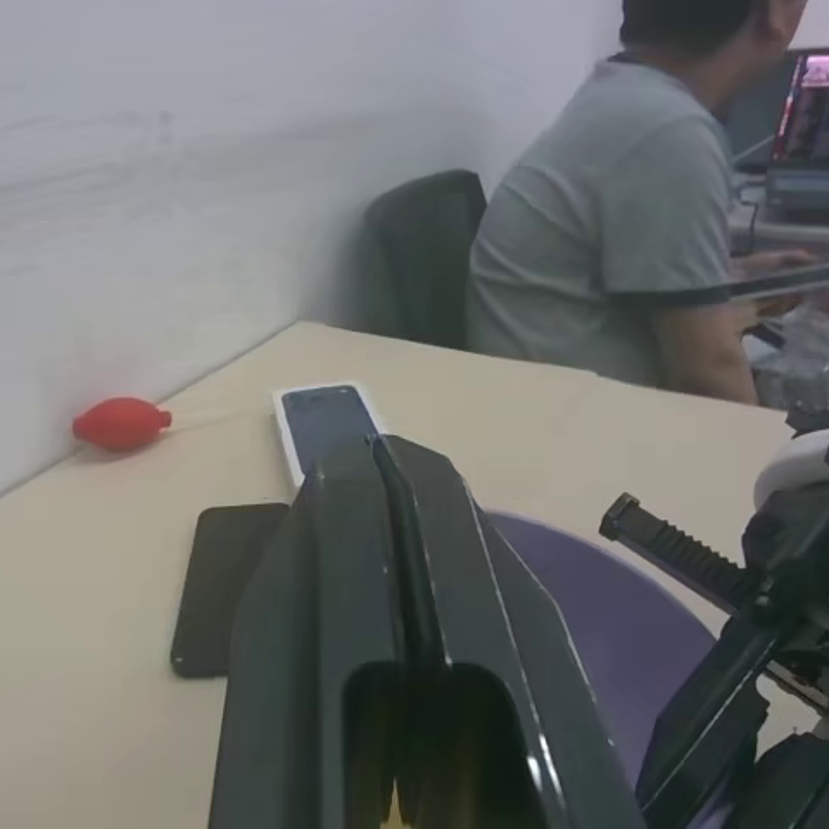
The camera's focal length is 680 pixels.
### How far should the jaws open to grab the red bulb at <120, 422>?
5 centimetres

### how long the red bulb at <120, 422> is?
8 centimetres

### Which object has the greater depth, the white box at <329, 429> or the seated person at <619, 223>?
the seated person

